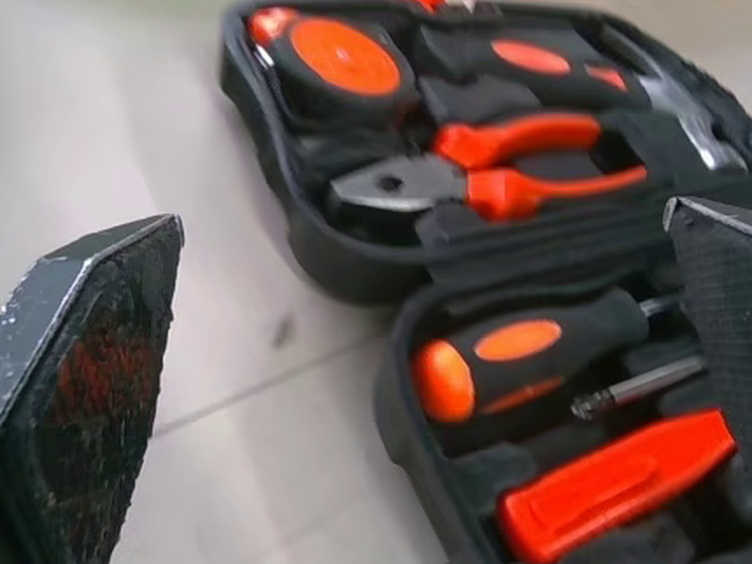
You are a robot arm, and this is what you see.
Looking at the picture, what's the actual width of the screwdriver @ (507, 359)?

approx. 2cm

Please tell me the depth of the screwdriver @ (507, 359) as seen from the camera.

approx. 19cm

